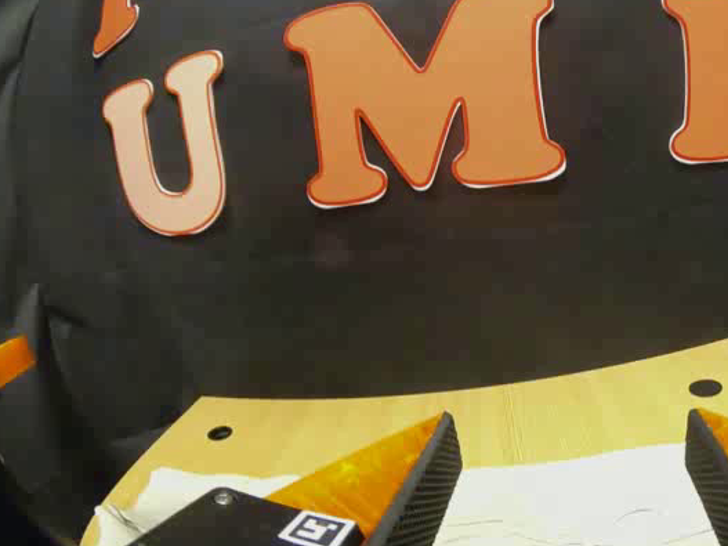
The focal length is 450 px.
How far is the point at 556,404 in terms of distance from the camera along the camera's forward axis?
0.623 metres

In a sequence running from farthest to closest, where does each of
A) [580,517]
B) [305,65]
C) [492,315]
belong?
[492,315], [305,65], [580,517]

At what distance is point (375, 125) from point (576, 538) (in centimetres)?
60.9

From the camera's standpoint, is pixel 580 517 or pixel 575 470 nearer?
pixel 580 517

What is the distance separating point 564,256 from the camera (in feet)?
1.970

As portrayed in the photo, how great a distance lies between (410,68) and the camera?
1.712 feet

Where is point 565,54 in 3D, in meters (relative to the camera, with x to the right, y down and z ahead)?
(0.239, -0.327, 0.466)

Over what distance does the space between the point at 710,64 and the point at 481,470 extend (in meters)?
0.730

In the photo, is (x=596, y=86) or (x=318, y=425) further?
(x=318, y=425)

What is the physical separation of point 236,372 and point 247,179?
0.412 meters

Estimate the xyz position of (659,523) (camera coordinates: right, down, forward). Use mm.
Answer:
(255, 311, 313)

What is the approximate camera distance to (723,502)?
7.4cm

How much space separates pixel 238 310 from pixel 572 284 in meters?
0.574

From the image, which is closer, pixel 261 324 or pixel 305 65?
pixel 305 65

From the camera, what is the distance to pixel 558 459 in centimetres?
49.2

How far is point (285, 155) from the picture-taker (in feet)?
2.054

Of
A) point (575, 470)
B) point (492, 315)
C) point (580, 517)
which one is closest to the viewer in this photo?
point (580, 517)

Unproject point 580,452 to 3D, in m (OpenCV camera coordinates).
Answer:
(0.256, 0.280, 0.490)

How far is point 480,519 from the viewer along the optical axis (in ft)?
1.373

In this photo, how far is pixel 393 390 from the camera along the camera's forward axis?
778 mm

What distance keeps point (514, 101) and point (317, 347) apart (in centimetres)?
54.8

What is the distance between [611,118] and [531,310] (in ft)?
1.167

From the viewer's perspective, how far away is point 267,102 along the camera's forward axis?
59.8cm
